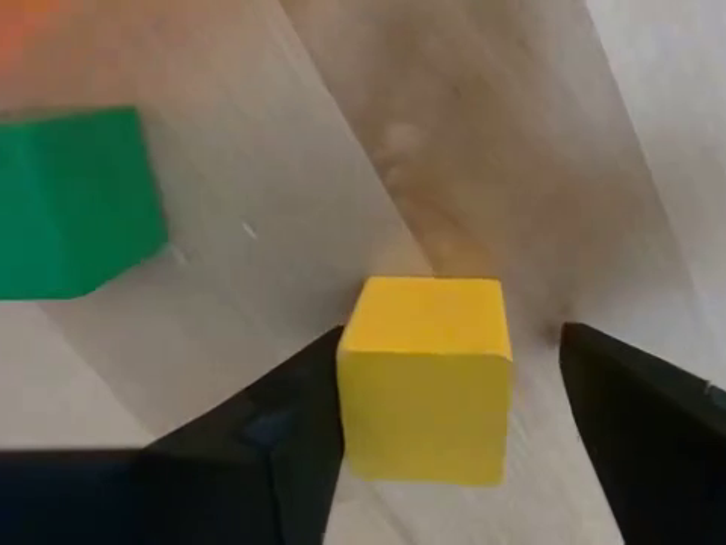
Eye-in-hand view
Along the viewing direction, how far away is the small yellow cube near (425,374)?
8.2 cm
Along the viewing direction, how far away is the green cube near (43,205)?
8.3 cm
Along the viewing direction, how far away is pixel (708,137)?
8.5 cm
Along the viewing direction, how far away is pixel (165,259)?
11.7 cm
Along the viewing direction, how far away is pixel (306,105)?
9.7 cm
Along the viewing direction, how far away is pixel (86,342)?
13.1 cm
